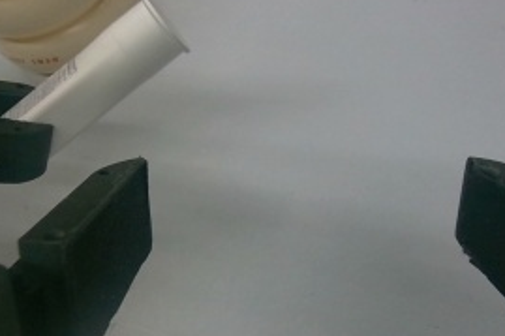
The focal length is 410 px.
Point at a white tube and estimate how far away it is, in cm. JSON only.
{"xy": [137, 45], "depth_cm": 14.6}
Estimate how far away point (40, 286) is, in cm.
6.4
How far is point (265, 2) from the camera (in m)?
0.269
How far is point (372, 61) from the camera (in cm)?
22.7
